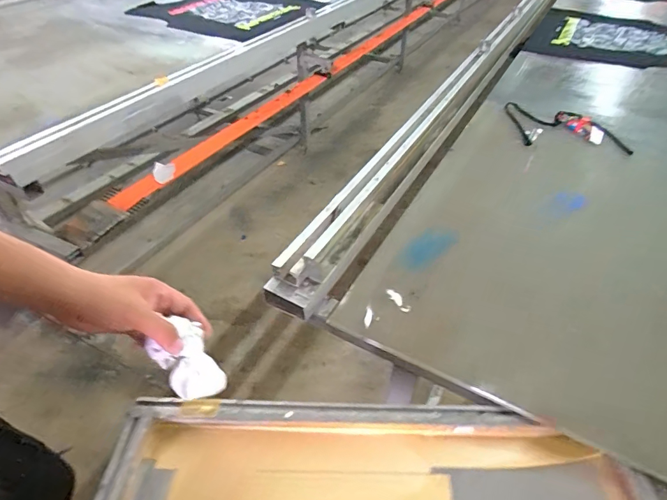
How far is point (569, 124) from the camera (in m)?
1.109
